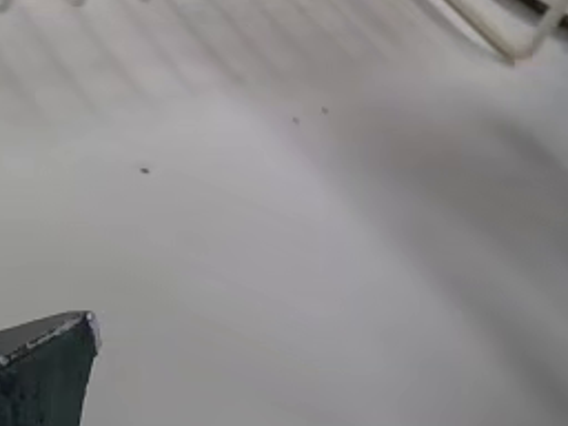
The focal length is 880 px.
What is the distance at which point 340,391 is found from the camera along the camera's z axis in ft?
0.48

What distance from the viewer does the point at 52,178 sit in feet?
0.52

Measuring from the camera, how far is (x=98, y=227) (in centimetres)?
15.3

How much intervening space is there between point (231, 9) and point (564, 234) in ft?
0.33

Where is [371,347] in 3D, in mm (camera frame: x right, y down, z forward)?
(16, 24, 158)

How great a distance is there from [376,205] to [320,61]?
5.1 cm

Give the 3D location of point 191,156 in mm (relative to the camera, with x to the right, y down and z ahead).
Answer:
(-18, -11, 178)

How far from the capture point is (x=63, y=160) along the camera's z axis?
162 millimetres

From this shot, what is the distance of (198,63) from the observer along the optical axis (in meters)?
0.20

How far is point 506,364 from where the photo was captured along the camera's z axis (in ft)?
0.55

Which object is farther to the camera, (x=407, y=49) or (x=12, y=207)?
(x=407, y=49)

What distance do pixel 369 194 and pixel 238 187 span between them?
3.1 centimetres

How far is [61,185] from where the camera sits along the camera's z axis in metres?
0.16

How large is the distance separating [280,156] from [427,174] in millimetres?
38

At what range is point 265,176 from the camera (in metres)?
0.18

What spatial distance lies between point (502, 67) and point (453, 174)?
0.06 meters

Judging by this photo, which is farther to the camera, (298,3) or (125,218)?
(298,3)

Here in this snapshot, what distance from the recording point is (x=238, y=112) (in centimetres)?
19.5

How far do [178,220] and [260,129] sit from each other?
39 millimetres

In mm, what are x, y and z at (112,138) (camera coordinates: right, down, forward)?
(-33, -14, 172)
